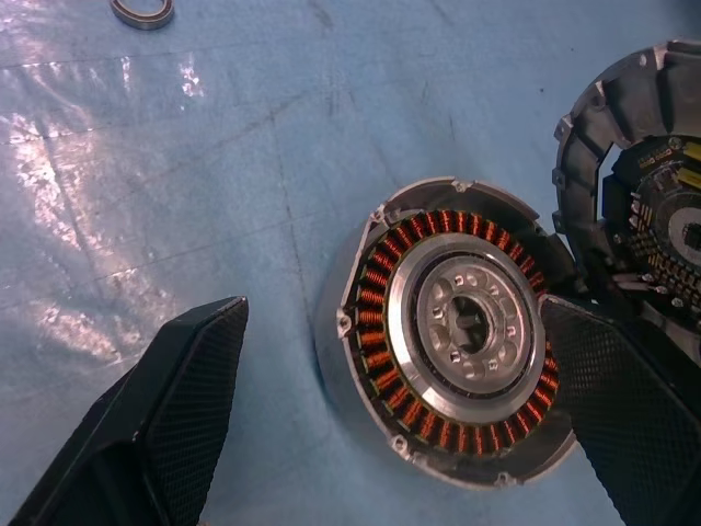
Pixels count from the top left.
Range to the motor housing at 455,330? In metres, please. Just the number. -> 0.141
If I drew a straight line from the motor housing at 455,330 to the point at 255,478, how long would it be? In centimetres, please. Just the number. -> 7.6
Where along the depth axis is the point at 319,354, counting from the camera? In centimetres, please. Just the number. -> 13.7
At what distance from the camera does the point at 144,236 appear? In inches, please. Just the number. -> 5.2
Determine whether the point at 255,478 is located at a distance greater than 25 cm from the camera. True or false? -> False
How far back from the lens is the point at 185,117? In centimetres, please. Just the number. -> 14.7
